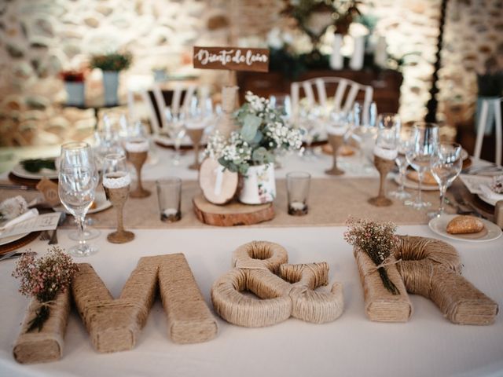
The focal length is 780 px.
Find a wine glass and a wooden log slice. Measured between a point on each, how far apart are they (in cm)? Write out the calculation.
Wine glass: pixel (78, 188), depth ≈ 149.3 cm
Wooden log slice: pixel (231, 213), depth ≈ 163.5 cm
Gap in the image plane ≈ 29.4 cm
Depth gap = 163.5 - 149.3 = 14.2 cm
Total distance = √(gap in the image plane² + depth gap²) = √(29.4² + 14.2²) = 32.6 cm
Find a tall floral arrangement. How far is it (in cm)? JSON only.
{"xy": [254, 137], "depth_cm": 161.0}
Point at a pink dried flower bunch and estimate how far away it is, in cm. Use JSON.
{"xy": [374, 243], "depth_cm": 138.6}
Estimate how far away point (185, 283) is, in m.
1.310
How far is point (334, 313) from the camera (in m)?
1.274
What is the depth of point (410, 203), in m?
1.764
